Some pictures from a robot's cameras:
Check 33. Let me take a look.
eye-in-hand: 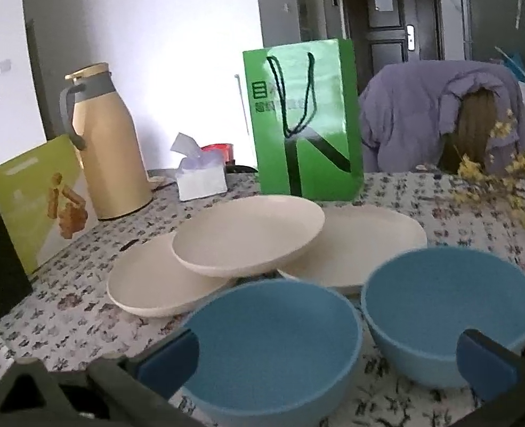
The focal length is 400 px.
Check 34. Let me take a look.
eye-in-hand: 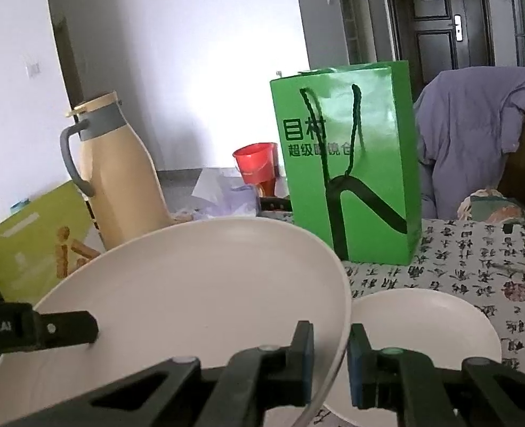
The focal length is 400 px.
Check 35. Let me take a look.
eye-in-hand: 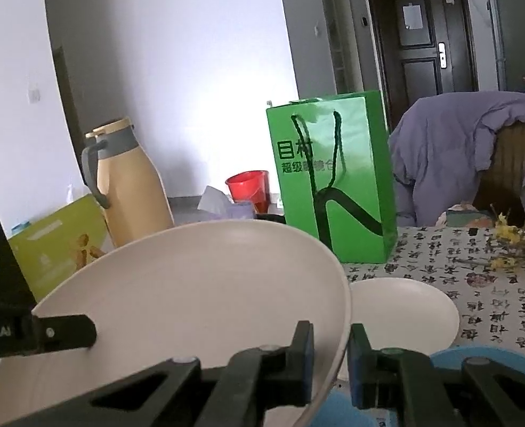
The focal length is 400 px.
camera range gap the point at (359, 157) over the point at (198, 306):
0.391 m.
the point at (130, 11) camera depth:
3.423 m.
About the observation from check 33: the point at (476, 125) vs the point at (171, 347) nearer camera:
The point at (171, 347).
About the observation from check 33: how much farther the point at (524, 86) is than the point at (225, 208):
1.284 m.
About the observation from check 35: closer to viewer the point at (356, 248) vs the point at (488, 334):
The point at (488, 334).
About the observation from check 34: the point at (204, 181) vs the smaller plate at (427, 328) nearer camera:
The smaller plate at (427, 328).
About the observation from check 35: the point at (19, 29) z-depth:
2.327 m.
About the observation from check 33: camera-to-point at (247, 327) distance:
0.360 m.
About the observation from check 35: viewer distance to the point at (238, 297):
0.208 m.
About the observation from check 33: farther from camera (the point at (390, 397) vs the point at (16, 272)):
The point at (16, 272).
